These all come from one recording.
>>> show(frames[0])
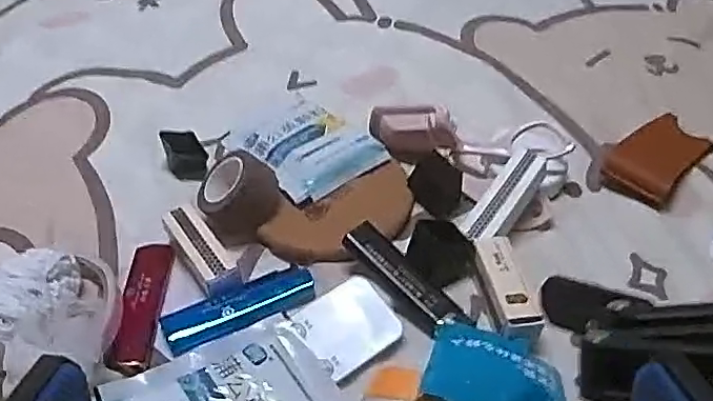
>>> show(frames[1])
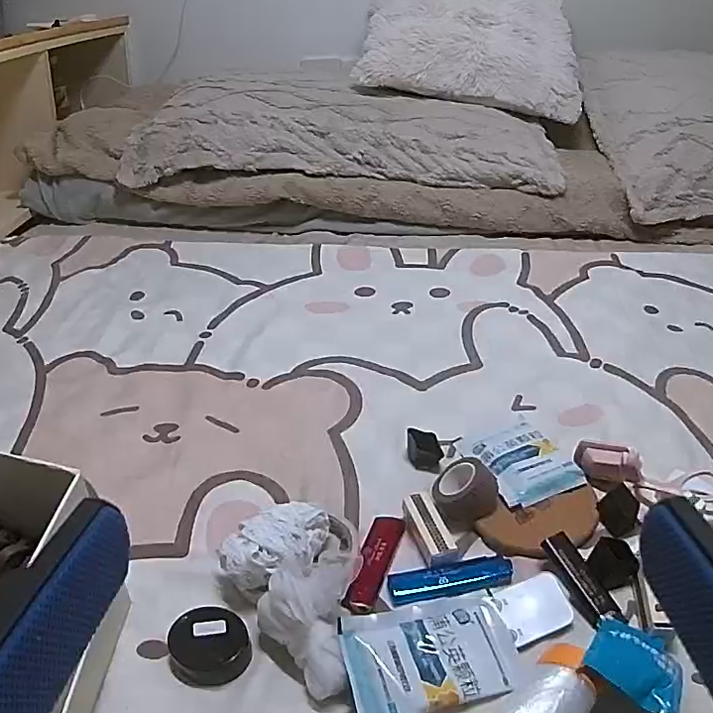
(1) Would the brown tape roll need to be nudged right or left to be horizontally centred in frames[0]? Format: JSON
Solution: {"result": "right"}
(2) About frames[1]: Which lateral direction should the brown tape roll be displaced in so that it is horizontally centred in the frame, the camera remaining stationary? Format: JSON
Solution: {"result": "left"}
